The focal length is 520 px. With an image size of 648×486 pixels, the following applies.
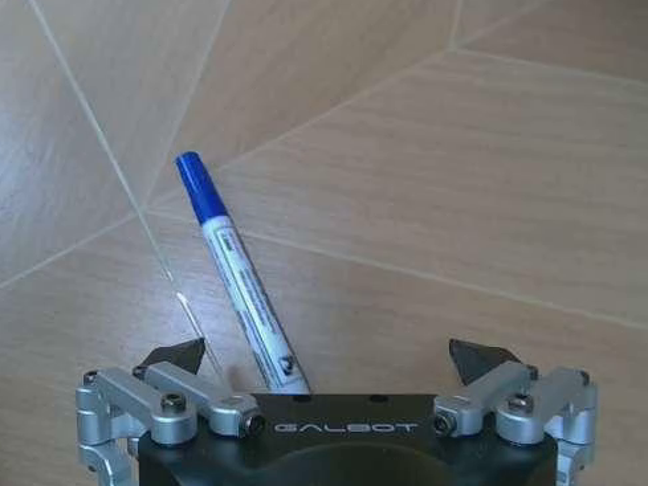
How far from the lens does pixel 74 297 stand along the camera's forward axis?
0.959 ft

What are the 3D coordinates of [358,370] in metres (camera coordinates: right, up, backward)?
(0.018, -0.067, -0.275)

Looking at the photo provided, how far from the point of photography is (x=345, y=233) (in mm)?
298

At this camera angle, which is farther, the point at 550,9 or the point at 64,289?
the point at 550,9

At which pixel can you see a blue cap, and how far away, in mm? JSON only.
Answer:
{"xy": [200, 188], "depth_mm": 292}

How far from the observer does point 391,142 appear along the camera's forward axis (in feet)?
1.034

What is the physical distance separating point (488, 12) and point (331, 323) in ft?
0.755

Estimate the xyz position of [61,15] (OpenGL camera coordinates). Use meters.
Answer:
(-0.189, 0.164, -0.360)

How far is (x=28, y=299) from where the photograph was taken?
29.3 centimetres

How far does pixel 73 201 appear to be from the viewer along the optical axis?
0.312 metres

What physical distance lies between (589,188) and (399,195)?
10.8 cm

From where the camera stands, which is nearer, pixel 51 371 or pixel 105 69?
pixel 51 371

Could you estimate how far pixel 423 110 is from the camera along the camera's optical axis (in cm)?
32.1

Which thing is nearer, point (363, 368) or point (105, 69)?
point (363, 368)

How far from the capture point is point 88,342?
28.3 cm

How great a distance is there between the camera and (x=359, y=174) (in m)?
0.309

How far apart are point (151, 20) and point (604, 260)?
32.6 centimetres

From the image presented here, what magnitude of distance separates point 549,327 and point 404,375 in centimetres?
8.0
